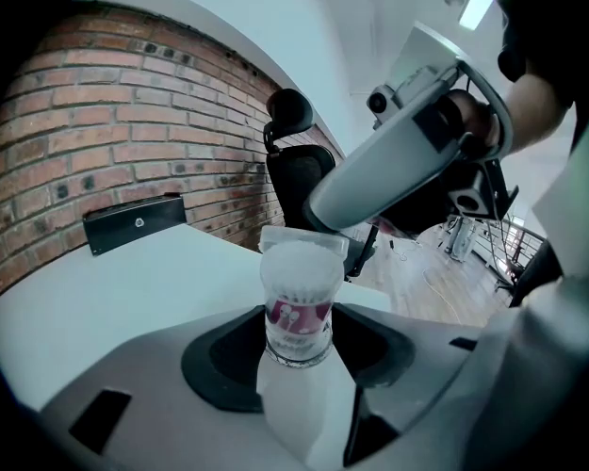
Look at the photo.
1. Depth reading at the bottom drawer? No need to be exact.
No bottom drawer in view, so I can't say.
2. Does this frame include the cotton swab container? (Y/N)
Y.
